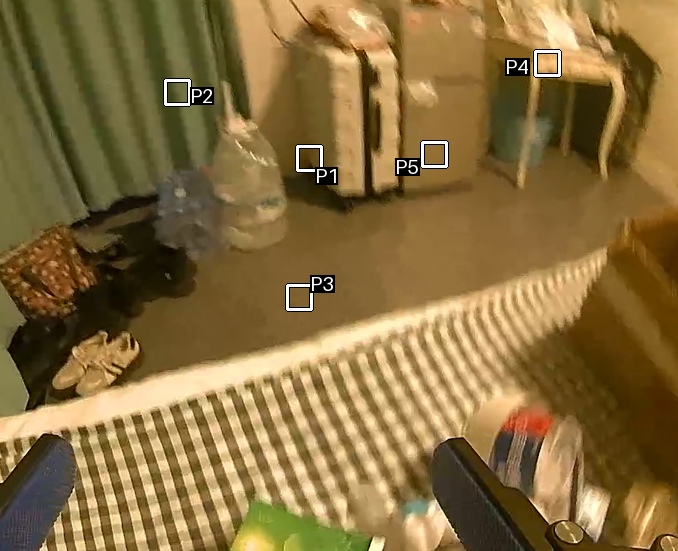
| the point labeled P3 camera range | 1.4 m. |
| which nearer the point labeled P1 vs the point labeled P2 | The point labeled P2. |
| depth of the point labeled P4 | 1.5 m. |
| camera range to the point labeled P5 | 1.7 m. |
